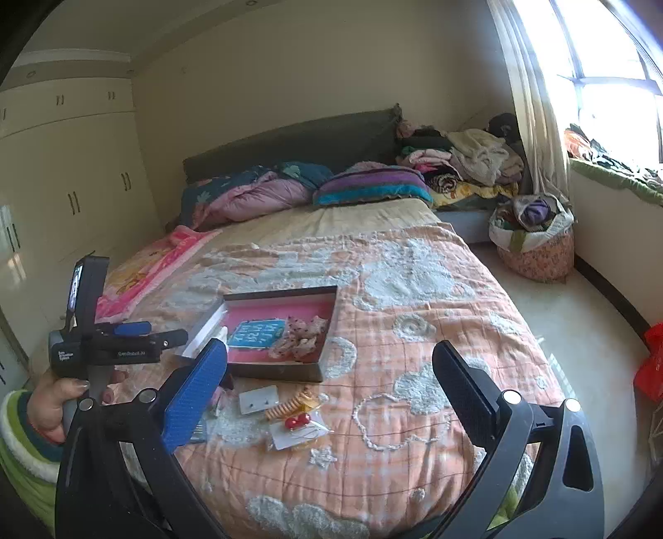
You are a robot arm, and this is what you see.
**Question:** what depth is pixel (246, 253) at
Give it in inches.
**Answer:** 36.0 in

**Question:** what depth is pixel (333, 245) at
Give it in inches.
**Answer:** 33.8 in

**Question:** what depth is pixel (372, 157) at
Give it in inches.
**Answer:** 77.9 in

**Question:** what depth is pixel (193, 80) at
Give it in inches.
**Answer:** 74.3 in

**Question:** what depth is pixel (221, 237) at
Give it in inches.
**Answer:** 51.7 in

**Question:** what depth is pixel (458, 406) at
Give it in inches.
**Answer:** 3.2 in

